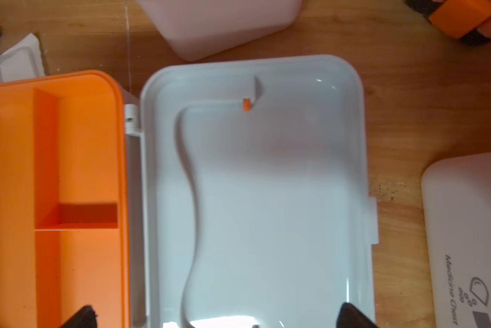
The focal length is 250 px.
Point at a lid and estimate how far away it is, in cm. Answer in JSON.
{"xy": [261, 222], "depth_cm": 19.6}
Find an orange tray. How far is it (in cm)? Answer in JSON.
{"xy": [40, 256], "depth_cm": 19.7}
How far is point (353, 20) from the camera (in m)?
0.268
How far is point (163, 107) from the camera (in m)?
0.189
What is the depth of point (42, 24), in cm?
34.9
